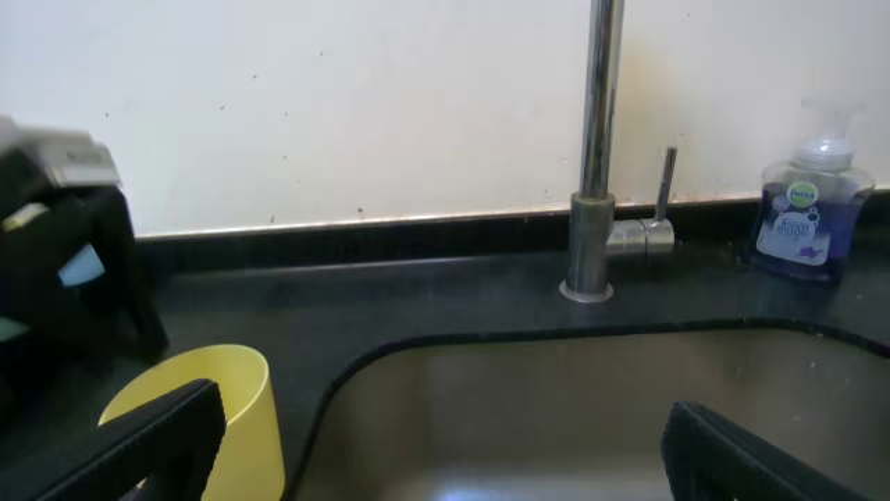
**Question:** Express the soap bottle's location in a fingertip-centered frame whose axes match the camera (x forward, y left, z up). Units: cm.
**Answer:** [29.3, -32.3, 9.1]

**Question:** Give the vector from the gripper fingertips to the faucet in cm, in the camera frame with x forward, y left, z up.
**Answer:** [28.7, -13.6, 5.0]

